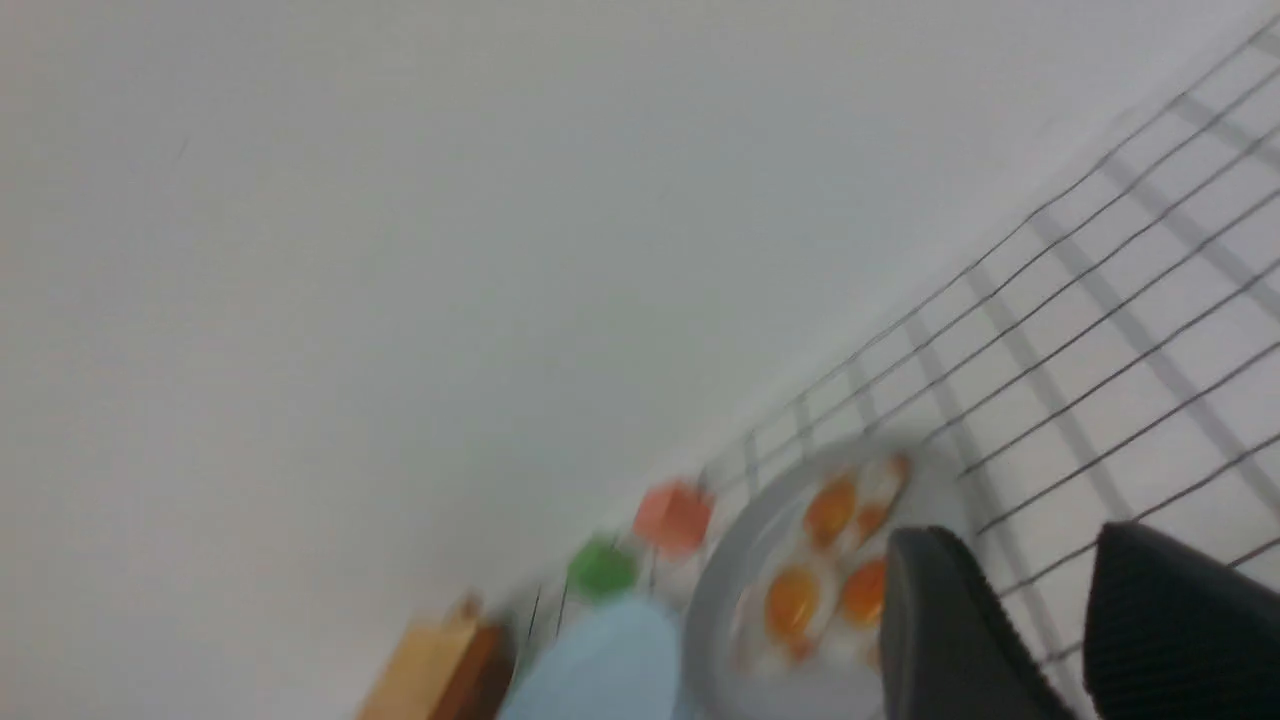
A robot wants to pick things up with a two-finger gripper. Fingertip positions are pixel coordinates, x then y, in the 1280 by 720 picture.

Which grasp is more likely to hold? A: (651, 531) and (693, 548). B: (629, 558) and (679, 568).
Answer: A

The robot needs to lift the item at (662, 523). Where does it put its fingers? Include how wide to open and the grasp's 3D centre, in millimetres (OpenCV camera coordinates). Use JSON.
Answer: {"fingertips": [[651, 571], [708, 477]], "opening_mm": 74, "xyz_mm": [14, 100, 614]}

